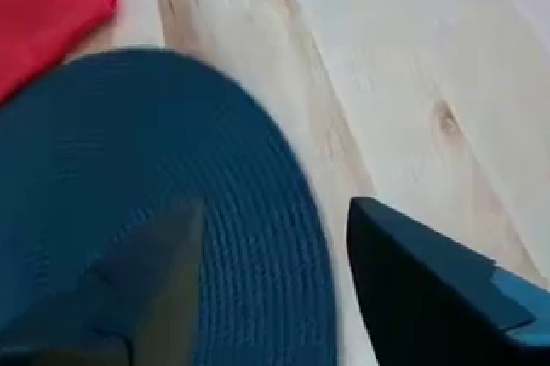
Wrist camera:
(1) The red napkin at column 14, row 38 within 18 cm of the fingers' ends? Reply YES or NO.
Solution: NO
